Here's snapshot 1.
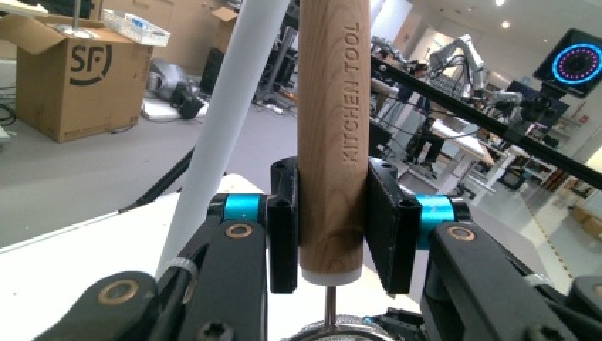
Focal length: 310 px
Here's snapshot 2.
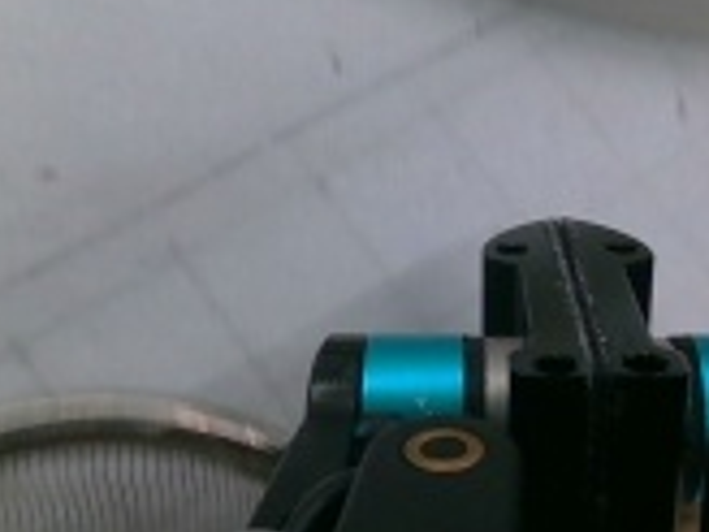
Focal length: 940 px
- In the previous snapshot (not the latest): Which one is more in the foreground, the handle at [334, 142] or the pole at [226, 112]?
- The handle.
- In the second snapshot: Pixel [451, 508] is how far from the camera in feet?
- 0.2 ft.
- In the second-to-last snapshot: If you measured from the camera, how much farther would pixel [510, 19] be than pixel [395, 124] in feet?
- 2.9 ft.
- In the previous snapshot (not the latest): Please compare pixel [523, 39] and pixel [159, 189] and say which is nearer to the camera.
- Pixel [159, 189].
